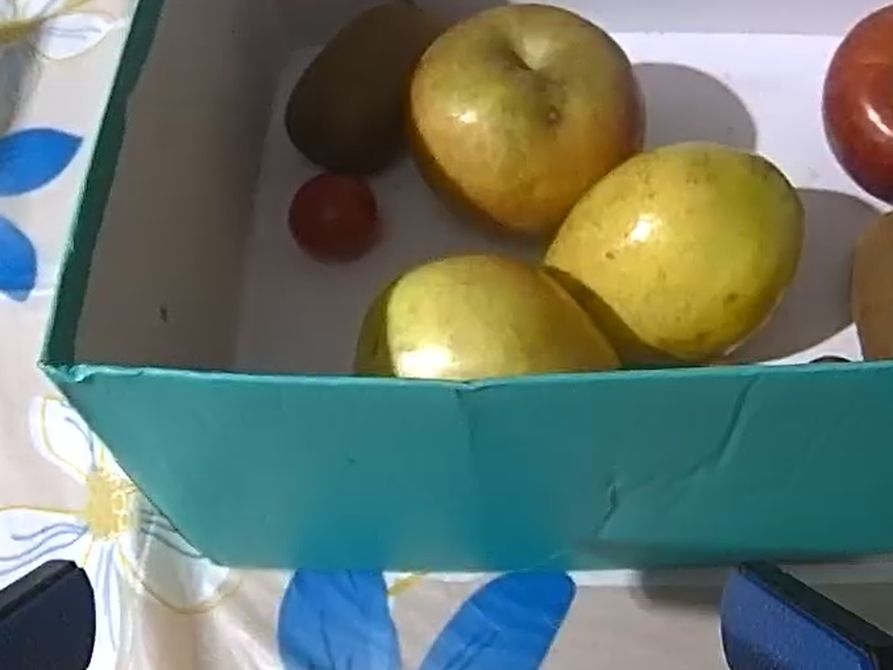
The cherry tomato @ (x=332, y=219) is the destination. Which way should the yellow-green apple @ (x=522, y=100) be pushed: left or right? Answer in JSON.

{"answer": "left"}

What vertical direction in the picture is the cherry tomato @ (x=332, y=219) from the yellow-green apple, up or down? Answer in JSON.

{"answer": "down"}

